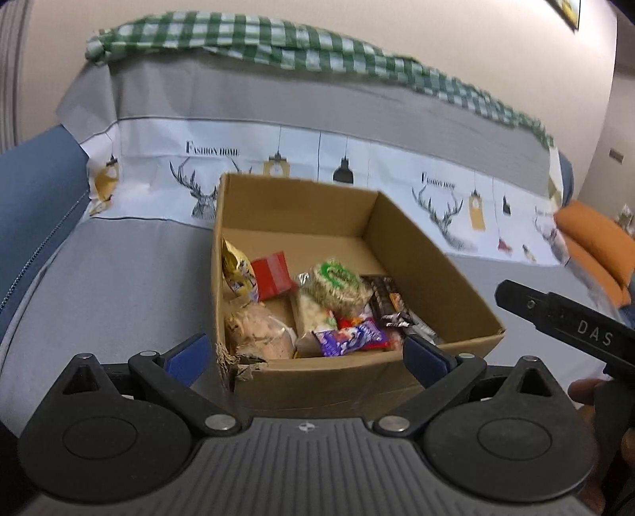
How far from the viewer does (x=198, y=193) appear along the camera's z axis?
61.8 centimetres

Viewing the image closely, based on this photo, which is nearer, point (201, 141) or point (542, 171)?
point (201, 141)

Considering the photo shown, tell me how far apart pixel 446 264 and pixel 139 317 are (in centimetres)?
40.3

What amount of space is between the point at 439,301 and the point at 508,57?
1.13 metres

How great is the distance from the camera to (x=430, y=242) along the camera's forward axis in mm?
390

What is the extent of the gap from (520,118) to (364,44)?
2.179 ft

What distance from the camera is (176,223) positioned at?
1.668 feet

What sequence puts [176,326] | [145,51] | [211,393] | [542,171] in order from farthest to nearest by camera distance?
1. [542,171]
2. [145,51]
3. [176,326]
4. [211,393]

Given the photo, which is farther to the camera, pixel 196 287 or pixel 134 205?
pixel 134 205

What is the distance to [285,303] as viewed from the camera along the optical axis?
384 millimetres

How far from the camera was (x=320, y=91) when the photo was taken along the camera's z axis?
0.63m

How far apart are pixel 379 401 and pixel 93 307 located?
0.36 meters

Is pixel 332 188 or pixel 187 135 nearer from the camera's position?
pixel 332 188

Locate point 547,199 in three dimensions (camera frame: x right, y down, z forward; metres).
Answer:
(1.037, -0.289, 0.953)

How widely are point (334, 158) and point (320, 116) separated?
0.11 meters

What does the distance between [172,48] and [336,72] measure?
1.306 feet

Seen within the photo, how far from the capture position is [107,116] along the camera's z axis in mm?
466

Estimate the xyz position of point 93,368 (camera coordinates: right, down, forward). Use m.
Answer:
(-0.070, 0.033, 0.073)

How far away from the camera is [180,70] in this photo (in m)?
0.52

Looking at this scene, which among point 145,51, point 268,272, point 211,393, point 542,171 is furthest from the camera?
point 542,171

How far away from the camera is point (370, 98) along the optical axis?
26.07 inches

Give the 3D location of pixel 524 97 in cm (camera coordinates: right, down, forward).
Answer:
(91.0, -70.8, 84.2)

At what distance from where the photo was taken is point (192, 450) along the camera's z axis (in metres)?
0.05
